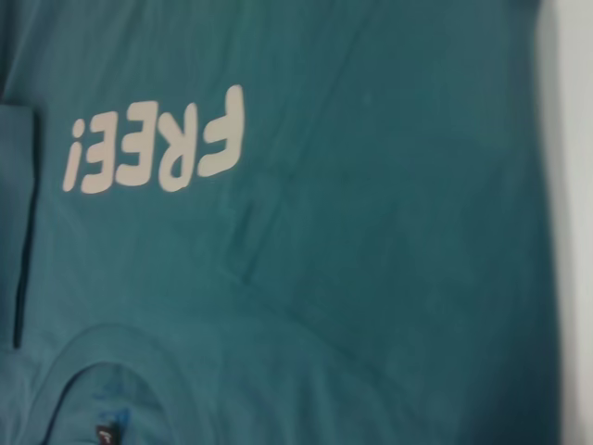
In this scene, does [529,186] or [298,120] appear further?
[298,120]

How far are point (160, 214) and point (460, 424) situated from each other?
211 millimetres

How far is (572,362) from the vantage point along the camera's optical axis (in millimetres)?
195

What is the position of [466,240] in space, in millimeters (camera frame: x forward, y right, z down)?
(222, 65, 7)

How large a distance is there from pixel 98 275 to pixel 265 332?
0.151m

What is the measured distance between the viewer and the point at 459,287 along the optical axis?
22.2 centimetres

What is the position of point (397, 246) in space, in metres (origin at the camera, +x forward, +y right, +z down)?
(0.240, 0.041, 0.010)

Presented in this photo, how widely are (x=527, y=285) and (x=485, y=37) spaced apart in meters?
0.100

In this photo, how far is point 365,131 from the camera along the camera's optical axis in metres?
0.257

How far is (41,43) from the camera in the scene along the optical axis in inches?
18.43

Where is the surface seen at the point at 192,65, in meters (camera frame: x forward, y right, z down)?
(0.343, -0.067, -0.096)

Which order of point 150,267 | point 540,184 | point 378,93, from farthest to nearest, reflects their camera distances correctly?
point 150,267 > point 378,93 > point 540,184

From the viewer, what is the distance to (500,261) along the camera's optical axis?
213 mm

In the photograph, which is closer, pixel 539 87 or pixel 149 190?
pixel 539 87

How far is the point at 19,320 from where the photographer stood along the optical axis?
42.7 centimetres

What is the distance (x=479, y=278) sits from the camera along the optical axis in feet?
0.714

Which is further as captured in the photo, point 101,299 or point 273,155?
point 101,299

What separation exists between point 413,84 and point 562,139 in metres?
0.068

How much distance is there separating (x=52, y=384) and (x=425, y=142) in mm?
306

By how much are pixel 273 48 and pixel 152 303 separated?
0.534ft

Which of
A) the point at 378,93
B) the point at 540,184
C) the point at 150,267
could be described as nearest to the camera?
the point at 540,184

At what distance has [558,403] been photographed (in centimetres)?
19.6

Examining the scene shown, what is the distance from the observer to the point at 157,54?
36.6 centimetres
